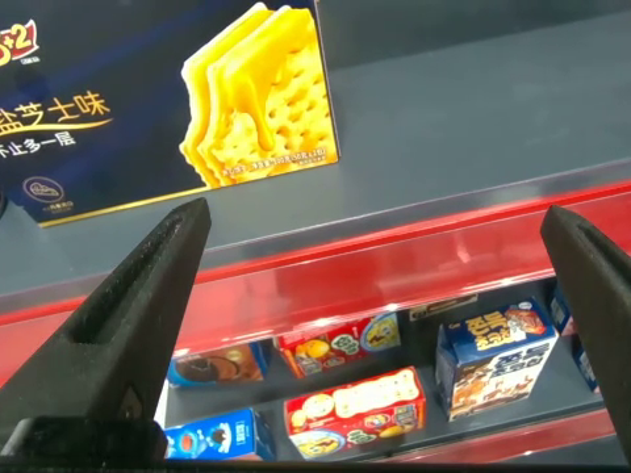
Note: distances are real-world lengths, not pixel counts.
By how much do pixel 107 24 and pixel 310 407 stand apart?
0.394 meters

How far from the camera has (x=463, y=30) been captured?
0.932 feet

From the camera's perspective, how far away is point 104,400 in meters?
0.073

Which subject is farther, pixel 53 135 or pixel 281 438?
pixel 281 438

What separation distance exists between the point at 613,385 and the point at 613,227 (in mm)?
145

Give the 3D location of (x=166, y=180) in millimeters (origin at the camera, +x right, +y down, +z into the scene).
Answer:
(-72, -27, 214)

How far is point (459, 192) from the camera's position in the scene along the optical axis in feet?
0.653

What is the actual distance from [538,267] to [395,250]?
0.255 ft

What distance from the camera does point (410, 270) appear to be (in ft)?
0.689

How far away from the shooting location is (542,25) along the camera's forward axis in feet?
0.910

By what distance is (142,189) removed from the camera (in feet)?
0.711

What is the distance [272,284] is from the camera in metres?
0.208

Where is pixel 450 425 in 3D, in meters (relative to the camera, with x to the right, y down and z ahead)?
(0.156, 0.217, 0.484)

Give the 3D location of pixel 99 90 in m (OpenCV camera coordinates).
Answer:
(-0.086, -0.058, 0.177)

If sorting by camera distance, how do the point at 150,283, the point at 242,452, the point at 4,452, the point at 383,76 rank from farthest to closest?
1. the point at 242,452
2. the point at 383,76
3. the point at 150,283
4. the point at 4,452

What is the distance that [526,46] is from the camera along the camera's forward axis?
26.4 cm

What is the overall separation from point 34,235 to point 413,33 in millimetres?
257

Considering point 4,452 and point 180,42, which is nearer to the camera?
point 4,452

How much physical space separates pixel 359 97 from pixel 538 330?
28.9 cm

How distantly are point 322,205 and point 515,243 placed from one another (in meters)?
0.098

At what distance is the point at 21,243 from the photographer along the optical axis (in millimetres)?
220

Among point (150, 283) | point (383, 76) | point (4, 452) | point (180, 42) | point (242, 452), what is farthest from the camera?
point (242, 452)

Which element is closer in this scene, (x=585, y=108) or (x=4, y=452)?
(x=4, y=452)
